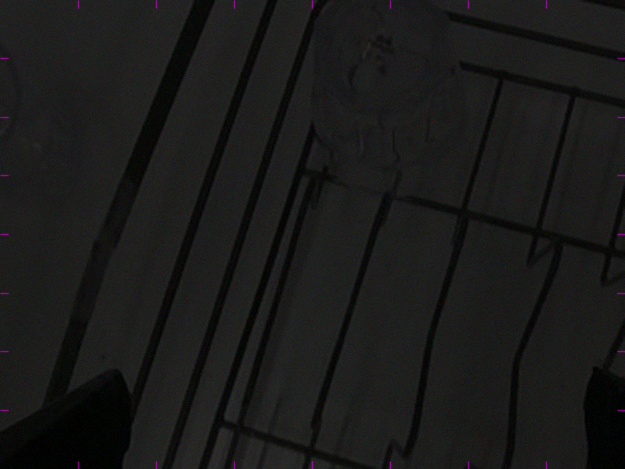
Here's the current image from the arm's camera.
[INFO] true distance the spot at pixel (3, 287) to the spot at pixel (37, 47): 0.118 meters
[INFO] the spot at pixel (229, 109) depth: 0.362 meters
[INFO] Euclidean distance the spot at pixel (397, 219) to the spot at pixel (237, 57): 0.110 meters
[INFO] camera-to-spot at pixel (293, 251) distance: 0.346 meters
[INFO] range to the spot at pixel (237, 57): 0.373 meters
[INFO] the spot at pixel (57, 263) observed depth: 0.366 meters
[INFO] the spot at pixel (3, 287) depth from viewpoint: 0.368 meters
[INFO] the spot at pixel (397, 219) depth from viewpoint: 0.339 meters
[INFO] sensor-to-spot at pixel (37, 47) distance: 0.393 meters
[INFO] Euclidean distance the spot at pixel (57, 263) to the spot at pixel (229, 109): 0.106 meters
